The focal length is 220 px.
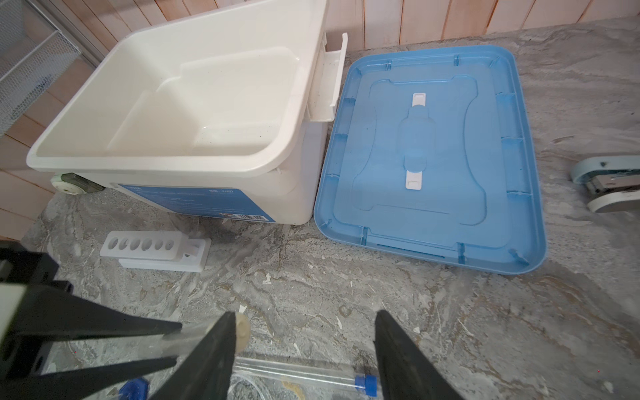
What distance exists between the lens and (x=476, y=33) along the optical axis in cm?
38.9

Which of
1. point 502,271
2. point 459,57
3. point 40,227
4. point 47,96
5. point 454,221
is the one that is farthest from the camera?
point 47,96

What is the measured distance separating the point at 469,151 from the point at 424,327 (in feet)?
0.701

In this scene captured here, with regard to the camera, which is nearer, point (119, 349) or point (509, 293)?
point (509, 293)

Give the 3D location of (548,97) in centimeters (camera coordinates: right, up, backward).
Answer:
(33.4, 12.6, -30.4)

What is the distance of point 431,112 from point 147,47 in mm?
447

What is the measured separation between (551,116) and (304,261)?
0.370m

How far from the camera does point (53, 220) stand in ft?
1.548

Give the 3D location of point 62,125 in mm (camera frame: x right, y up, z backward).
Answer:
(-299, 82, -275)

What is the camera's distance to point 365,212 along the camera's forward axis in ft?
0.966

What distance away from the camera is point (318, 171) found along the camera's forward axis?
1.038 feet

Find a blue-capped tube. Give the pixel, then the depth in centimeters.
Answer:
[301,375], 23.9 centimeters

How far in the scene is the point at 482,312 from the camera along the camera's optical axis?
0.223m

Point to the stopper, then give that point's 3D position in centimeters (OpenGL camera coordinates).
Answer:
(242, 332), at (-7.0, -14.4, -25.2)

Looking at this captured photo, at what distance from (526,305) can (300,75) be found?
294mm

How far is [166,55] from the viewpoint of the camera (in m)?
0.356

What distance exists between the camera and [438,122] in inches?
12.76

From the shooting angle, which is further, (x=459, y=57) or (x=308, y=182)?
(x=459, y=57)

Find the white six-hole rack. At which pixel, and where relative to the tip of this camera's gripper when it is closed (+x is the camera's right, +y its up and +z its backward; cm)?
[148,245], offset (-22.3, -1.7, -22.8)

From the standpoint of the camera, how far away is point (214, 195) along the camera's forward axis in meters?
0.250
